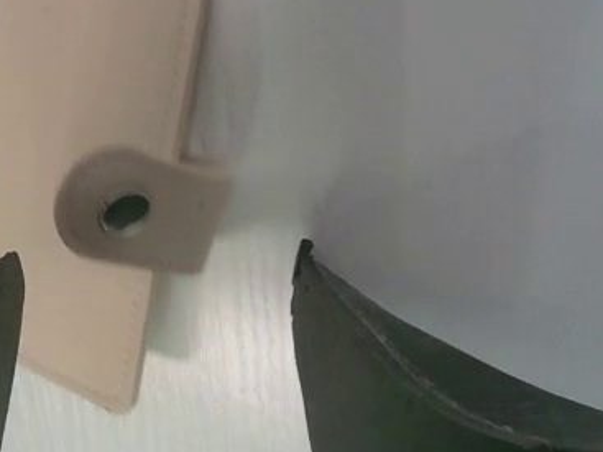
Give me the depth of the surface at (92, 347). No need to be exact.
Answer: 0.18 meters
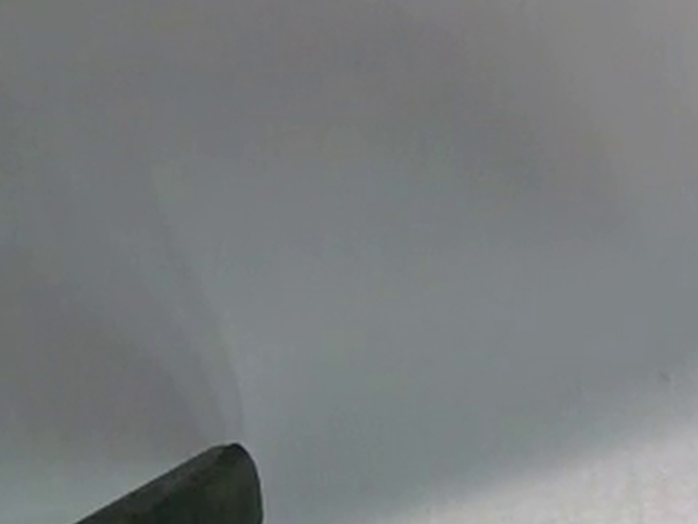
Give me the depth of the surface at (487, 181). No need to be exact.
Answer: 0.16 meters
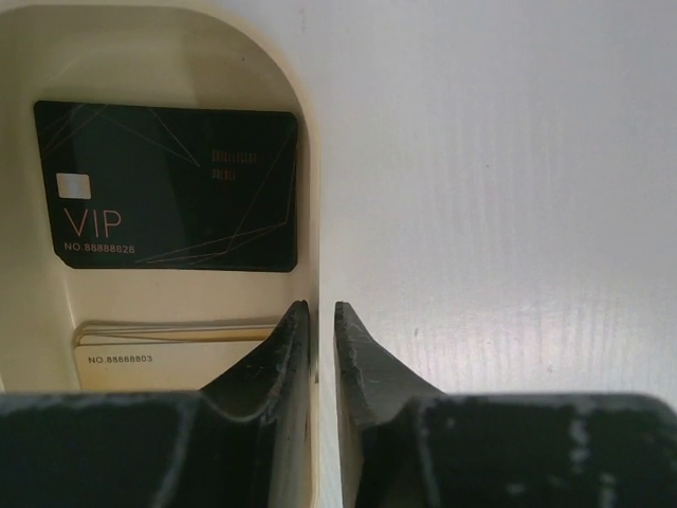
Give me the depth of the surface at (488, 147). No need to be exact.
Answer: 0.16 meters
